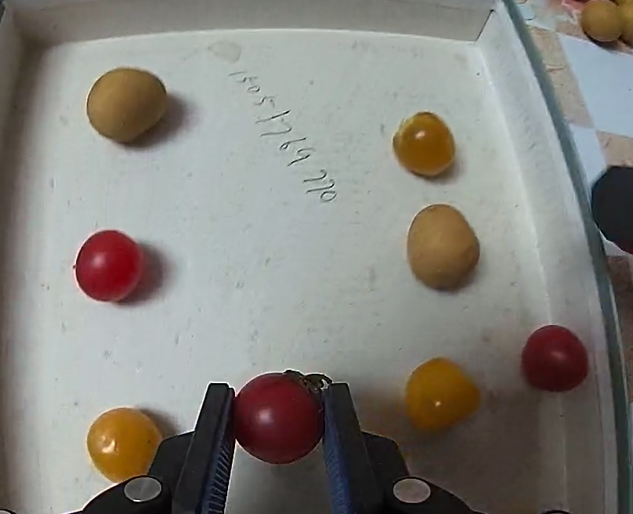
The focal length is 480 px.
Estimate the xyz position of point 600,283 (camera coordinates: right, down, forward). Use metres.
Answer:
(0.095, 0.008, 0.142)

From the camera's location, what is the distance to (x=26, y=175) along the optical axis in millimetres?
152

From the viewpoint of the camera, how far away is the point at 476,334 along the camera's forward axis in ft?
0.523

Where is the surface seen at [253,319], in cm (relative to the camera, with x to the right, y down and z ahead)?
(-2.0, 1.9, 14.8)

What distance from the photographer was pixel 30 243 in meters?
0.144

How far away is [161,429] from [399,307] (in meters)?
0.085

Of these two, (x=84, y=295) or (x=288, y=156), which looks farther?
(x=288, y=156)

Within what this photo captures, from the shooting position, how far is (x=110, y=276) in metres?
0.130

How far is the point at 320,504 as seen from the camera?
134 millimetres

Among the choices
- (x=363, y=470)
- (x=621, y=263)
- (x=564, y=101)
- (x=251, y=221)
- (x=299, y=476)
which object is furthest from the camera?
(x=564, y=101)

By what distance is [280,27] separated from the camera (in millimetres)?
185

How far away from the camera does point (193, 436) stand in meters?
0.092

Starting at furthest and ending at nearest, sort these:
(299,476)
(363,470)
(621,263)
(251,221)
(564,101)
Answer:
(564,101) → (621,263) → (251,221) → (299,476) → (363,470)

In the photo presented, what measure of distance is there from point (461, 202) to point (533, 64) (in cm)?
6.5

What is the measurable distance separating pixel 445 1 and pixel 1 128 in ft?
0.608

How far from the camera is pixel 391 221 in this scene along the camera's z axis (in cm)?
16.6

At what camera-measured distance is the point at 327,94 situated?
17.8 centimetres

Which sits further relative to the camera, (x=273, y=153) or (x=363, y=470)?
(x=273, y=153)

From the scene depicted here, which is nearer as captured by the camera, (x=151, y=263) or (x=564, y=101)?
(x=151, y=263)

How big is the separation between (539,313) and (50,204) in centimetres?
18.1

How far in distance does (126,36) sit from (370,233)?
0.128m

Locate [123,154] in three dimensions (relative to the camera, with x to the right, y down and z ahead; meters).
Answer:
(-0.068, -0.037, 0.159)

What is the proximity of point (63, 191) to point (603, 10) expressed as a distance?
279 millimetres
